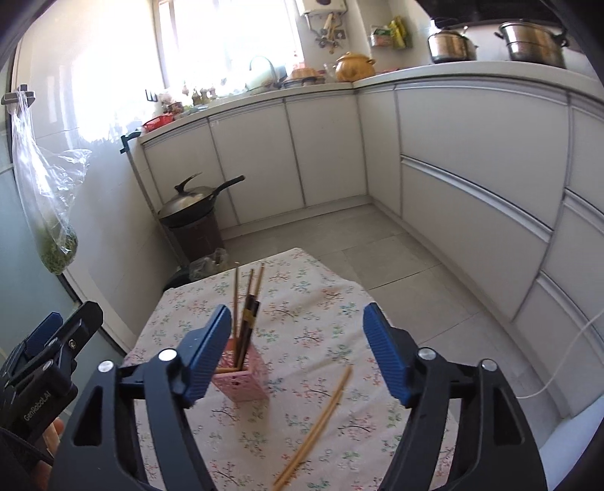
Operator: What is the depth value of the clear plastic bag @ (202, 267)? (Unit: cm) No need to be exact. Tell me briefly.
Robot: 91 cm.
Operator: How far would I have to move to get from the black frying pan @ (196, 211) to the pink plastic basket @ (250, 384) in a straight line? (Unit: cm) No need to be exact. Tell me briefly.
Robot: About 84 cm, straight-line.
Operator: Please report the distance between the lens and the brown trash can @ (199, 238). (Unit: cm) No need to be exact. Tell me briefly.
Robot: Around 104 cm.
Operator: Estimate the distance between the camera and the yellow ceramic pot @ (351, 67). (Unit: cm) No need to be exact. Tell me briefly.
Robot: 91 cm or so.
